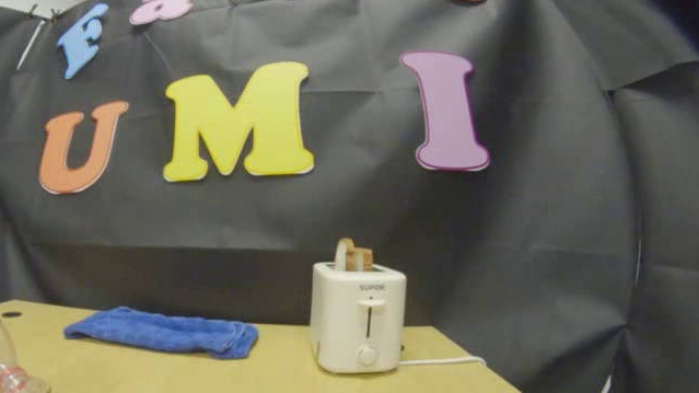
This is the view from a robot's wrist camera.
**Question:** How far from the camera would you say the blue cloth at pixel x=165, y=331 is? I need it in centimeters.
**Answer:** Roughly 51.5 cm.

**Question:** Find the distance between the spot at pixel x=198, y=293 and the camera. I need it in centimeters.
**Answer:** Roughly 68.2 cm.

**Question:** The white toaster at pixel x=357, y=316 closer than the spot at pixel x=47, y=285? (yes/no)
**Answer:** Yes.

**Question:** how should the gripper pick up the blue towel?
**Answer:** pinch a fold of the fabric near the middle and lift it straight up.

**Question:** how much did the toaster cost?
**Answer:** can't tell from the photo

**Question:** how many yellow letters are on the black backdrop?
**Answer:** just one

